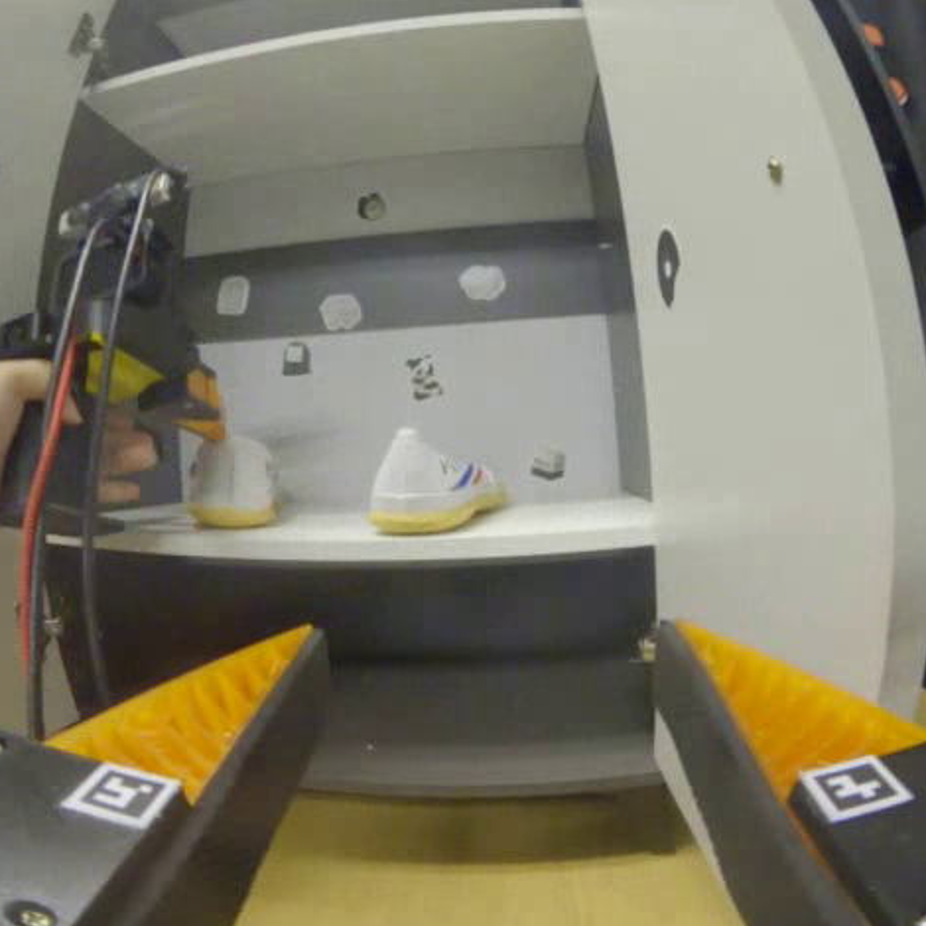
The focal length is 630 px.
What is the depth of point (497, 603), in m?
0.611
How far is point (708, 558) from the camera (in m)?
0.270
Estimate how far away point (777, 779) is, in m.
0.073
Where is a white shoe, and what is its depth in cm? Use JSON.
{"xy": [430, 491], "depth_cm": 40.0}
